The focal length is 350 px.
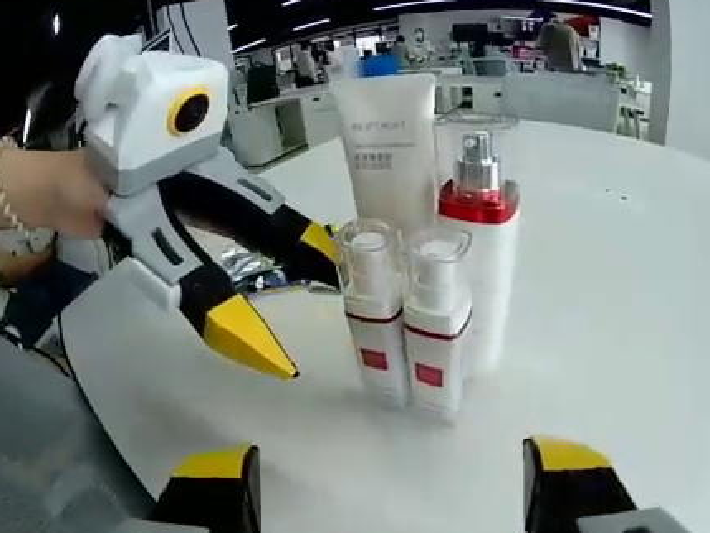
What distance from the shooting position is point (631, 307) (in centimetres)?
23.5

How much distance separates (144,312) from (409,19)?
5684 mm

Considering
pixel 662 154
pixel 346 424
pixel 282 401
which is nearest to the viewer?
pixel 346 424

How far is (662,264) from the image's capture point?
0.891 feet

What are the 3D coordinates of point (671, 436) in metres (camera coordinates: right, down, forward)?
(0.201, 0.107, 0.133)

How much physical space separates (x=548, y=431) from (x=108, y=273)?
63.0 centimetres

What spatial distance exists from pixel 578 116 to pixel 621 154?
40.4cm

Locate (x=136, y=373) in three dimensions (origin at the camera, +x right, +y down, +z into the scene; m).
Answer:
(-0.214, 0.097, 0.278)

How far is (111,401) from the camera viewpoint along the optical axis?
0.820ft

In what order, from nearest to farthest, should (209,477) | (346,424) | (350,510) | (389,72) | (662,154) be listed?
(209,477) < (350,510) < (346,424) < (662,154) < (389,72)

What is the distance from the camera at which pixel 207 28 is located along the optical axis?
3343 mm

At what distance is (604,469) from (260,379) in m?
0.239

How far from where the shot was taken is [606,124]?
82.8 centimetres

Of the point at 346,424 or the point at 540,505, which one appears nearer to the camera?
the point at 540,505

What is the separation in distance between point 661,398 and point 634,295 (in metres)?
0.119

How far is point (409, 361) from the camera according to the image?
0.174 m

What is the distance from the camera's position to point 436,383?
0.552ft

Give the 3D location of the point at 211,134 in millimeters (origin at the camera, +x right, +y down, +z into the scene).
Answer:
(-83, -76, 178)

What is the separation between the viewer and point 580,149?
2.042 feet

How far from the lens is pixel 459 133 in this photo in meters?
0.151

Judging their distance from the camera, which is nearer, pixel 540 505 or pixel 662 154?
pixel 540 505

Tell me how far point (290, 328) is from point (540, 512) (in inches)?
10.24

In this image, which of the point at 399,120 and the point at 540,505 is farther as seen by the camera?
the point at 399,120
